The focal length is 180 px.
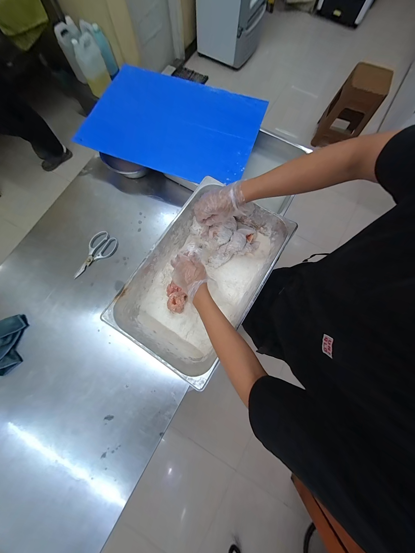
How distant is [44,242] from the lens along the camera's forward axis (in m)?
0.654

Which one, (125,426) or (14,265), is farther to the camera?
(14,265)

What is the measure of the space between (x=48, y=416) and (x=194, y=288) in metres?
0.625

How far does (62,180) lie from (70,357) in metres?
1.812

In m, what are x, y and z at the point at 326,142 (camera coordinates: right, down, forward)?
(1.197, -1.351, 1.816)

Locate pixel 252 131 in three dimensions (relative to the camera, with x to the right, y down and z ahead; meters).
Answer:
(0.160, -0.517, 0.640)

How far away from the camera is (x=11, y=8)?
118.4 cm

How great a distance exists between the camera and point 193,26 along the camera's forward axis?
1.732 meters

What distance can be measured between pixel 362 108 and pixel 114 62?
2069 mm

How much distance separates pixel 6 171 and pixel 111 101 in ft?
5.672

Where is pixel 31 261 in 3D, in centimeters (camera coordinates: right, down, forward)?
(-63.2, -5.3, 64.7)

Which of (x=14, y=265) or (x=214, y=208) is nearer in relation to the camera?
(x=214, y=208)

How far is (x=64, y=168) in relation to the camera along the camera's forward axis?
1.647m

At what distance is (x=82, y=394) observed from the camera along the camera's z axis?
1.875ft

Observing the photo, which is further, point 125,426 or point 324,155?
point 125,426

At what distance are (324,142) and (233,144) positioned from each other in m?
1.806

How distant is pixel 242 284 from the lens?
2.039ft

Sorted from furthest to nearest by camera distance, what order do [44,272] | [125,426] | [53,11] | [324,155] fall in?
[53,11] → [44,272] → [125,426] → [324,155]

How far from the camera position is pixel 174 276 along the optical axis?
51.0 cm

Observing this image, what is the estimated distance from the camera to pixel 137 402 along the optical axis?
56.5 cm

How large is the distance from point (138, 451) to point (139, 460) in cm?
2.3

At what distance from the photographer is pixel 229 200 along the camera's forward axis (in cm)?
47.2

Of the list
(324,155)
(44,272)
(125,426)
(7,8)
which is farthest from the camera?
(7,8)
